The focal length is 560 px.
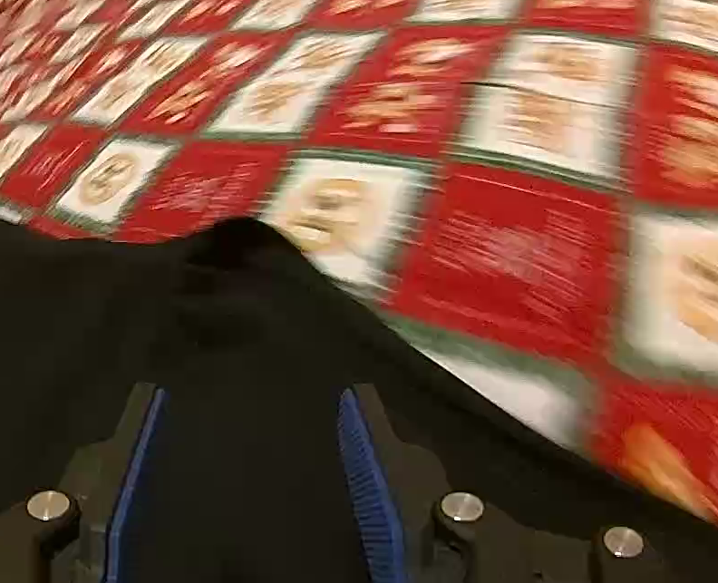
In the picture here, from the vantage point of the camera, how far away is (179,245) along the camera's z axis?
0.894 feet

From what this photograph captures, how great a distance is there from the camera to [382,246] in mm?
265

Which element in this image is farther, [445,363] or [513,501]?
[445,363]

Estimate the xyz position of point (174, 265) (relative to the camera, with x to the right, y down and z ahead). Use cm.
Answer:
(-9.1, -1.3, 26.5)

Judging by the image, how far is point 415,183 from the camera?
28.8 centimetres

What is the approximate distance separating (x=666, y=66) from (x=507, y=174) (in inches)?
6.08

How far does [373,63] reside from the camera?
381 millimetres

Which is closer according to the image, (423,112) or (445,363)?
(445,363)

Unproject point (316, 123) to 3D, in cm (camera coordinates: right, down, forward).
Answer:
(-2.5, -10.9, 35.1)

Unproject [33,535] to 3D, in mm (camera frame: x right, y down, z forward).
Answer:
(-44, 36, 64)

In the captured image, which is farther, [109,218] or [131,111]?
[131,111]

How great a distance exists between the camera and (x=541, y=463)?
0.552 feet

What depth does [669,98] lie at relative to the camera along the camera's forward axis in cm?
28.4

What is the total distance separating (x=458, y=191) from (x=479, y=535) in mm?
222

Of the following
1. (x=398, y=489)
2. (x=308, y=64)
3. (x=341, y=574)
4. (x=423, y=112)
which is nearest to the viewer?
(x=398, y=489)

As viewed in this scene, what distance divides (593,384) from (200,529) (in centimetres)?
14.5

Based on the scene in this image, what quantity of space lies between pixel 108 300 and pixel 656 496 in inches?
10.16

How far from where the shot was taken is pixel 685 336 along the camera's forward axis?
184mm

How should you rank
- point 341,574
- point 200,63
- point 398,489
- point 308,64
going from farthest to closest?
point 200,63, point 308,64, point 341,574, point 398,489

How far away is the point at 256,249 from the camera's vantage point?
262 mm

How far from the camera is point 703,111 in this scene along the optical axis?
0.270 meters

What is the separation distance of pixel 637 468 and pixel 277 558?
0.118m

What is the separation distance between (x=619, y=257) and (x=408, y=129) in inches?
5.99
